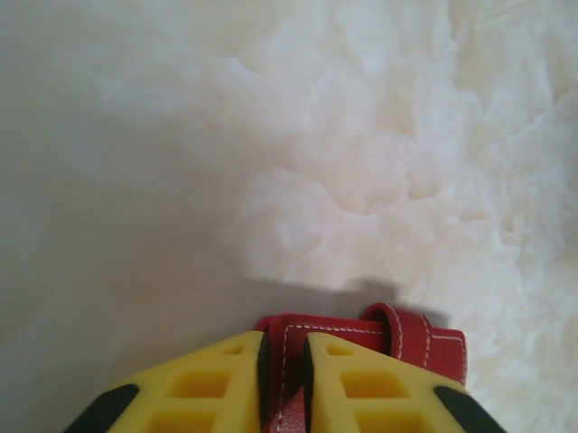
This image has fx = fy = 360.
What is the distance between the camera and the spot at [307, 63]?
Depth: 102 millimeters.
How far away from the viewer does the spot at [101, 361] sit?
It's about 81 millimeters away.
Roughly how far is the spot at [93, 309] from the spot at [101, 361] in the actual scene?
Looks like 13 millimeters.
